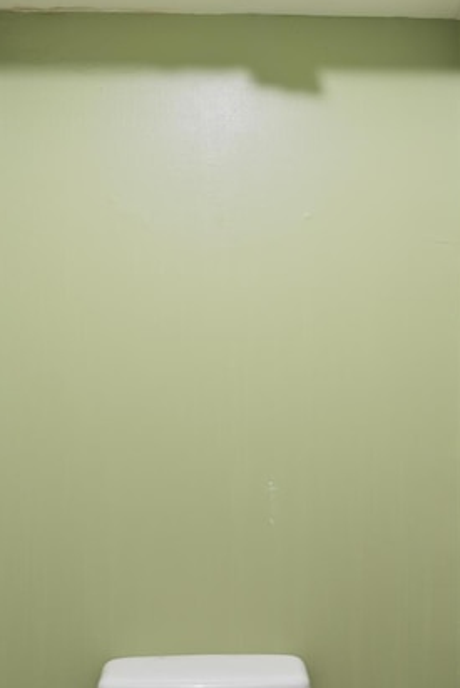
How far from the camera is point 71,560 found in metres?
2.20

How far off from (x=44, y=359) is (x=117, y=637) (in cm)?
65

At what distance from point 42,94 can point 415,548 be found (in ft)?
4.40

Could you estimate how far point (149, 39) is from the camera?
231cm

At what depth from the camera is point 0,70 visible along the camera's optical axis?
2.31 m

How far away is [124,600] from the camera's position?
7.17 feet

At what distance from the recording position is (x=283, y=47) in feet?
7.55

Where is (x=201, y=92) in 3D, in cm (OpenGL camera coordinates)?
(-6, 57, -229)

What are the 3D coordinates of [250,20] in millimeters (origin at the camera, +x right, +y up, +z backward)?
(52, 733, -2308)

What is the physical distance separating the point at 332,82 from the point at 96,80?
0.54 m

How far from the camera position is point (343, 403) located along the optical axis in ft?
7.29

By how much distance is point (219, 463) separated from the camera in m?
2.21

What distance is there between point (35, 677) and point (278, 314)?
1.00 metres

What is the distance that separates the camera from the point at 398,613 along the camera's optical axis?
7.17 feet

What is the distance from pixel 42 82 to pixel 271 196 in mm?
572

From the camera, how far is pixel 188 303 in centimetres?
224

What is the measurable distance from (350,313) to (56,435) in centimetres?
73

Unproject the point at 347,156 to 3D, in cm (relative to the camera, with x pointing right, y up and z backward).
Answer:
(27, 43, -227)
